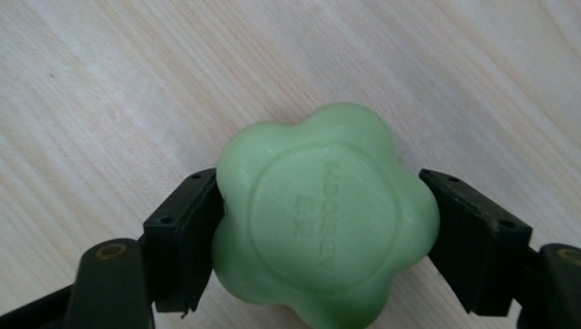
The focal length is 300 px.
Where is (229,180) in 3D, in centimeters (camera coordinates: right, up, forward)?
(-1.5, -0.4, 7.5)

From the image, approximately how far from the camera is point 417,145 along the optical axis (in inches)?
4.50

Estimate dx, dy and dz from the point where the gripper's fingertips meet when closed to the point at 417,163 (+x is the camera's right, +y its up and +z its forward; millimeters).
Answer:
(40, 7, 2)

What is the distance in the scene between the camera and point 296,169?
0.071 m

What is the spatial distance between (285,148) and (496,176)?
92 mm

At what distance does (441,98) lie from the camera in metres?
0.114

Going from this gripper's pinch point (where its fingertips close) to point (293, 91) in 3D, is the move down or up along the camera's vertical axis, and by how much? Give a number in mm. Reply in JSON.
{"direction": "up", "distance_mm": 34}

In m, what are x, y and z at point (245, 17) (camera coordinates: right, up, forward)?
(-0.017, 0.055, 0.112)

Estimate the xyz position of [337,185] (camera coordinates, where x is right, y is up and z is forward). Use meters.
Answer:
(0.011, -0.005, 0.070)

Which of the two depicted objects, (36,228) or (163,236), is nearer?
(163,236)

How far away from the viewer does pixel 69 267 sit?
0.113 metres

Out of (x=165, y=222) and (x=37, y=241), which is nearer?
(x=165, y=222)

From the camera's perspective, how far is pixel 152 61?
112 millimetres

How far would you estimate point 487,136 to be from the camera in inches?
4.52

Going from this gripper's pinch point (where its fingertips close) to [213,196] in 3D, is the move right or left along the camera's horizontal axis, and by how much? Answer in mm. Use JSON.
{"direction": "left", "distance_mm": 30}

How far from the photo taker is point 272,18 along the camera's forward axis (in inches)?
4.40

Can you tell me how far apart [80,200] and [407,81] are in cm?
13.3

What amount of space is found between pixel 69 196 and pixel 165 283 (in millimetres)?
73

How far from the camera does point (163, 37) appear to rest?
11.1 centimetres

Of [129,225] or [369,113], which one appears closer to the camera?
[369,113]

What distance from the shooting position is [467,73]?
0.373 ft

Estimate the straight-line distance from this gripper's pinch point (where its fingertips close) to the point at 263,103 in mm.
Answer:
35

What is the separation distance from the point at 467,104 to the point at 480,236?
65mm

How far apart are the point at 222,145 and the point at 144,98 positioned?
3.4 cm

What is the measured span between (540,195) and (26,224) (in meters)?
0.199
